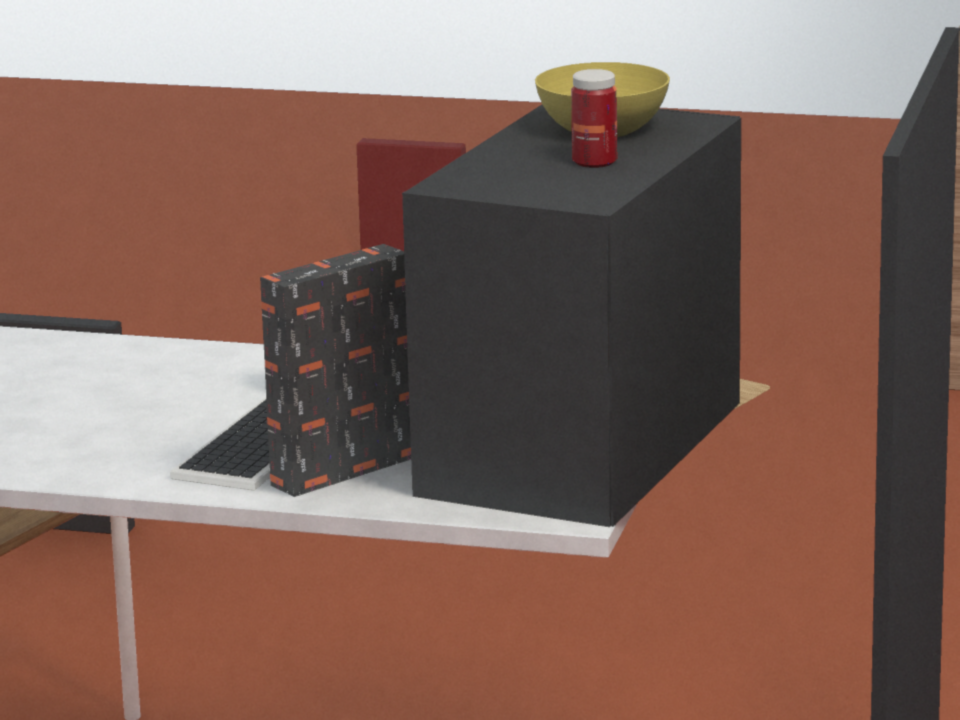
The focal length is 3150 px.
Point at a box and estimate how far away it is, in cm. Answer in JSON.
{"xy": [336, 369], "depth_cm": 427.1}
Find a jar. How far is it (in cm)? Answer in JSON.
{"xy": [594, 118], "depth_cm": 418.2}
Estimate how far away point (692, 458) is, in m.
6.568
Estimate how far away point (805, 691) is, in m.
5.534
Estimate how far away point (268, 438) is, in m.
4.296
